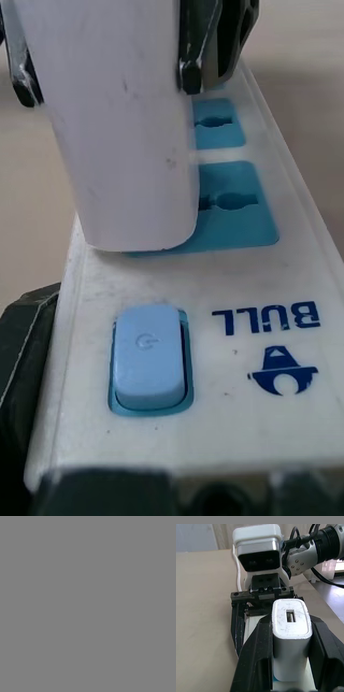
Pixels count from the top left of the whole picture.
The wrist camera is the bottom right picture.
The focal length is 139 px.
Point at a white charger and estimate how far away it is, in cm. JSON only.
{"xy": [291, 639], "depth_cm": 7.4}
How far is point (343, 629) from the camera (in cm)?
19.8
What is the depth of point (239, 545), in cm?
13.6
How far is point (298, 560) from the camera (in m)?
0.24
